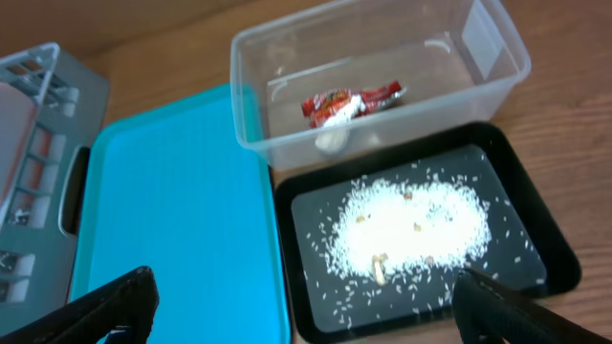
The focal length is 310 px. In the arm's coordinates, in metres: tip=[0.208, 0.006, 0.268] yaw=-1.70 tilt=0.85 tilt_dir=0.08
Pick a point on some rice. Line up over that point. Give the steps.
Rice: at (406, 225)
Spot straight below the gripper: (361, 298)
Error right in the image ≈ 0.058 m
Error up in the image ≈ 0.080 m
Image right, in the arm's axes = (cos(yaw), sin(yaw)) = (cos(-1.70), sin(-1.70)) = (-0.129, -0.992)
Image up, in the arm's axes = (-sin(yaw), cos(yaw)) = (0.992, -0.129)
Move = error right × image right + error up × image up = 0.058 × (-0.129, -0.992) + 0.080 × (0.992, -0.129) = (0.072, -0.068) m
New position = tip + move = (0.208, 0.006) + (0.072, -0.068) = (0.280, -0.062) m
Distance to move = √(0.072² + (-0.068)²) = 0.099 m
Lined up before the move (within 0.02 m)? 0.099 ≥ 0.02, so no
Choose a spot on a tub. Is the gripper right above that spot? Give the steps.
Tub: at (497, 57)
Spot straight below the gripper: (361, 298)
Error right in the image ≈ 0.174 m
Error up in the image ≈ 0.254 m
Image right, in the arm's axes = (cos(yaw), sin(yaw)) = (cos(-1.70), sin(-1.70)) = (-0.129, -0.992)
Image up, in the arm's axes = (-sin(yaw), cos(yaw)) = (0.992, -0.129)
Move = error right × image right + error up × image up = 0.174 × (-0.129, -0.992) + 0.254 × (0.992, -0.129) = (0.230, -0.205) m
New position = tip + move = (0.208, 0.006) + (0.230, -0.205) = (0.438, -0.199) m
Distance to move = √(0.230² + (-0.205)²) = 0.308 m
Lined up (within 0.02 m)? 0.308 ≥ 0.02, so no
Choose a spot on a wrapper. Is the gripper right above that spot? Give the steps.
Wrapper: at (350, 100)
Spot straight below the gripper: (361, 298)
Error right in the image ≈ 0.002 m
Error up in the image ≈ 0.245 m
Image right, in the arm's axes = (cos(yaw), sin(yaw)) = (cos(-1.70), sin(-1.70)) = (-0.129, -0.992)
Image up, in the arm's axes = (-sin(yaw), cos(yaw)) = (0.992, -0.129)
Move = error right × image right + error up × image up = 0.002 × (-0.129, -0.992) + 0.245 × (0.992, -0.129) = (0.243, -0.034) m
New position = tip + move = (0.208, 0.006) + (0.243, -0.034) = (0.451, -0.028) m
Distance to move = √(0.243² + (-0.034)²) = 0.245 m
Lined up (within 0.02 m)? 0.245 ≥ 0.02, so no
